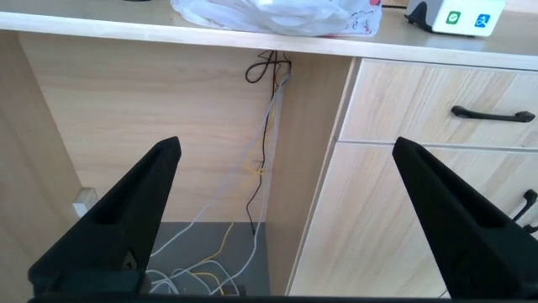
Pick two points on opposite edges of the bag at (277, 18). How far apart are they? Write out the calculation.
True span ~ 25.7 cm
Edges: (184, 18), (381, 18)
Apparent span = 381 - 184 = 197 px
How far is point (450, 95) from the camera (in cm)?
39.1
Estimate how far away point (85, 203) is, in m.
1.036
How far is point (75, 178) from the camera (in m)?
1.010
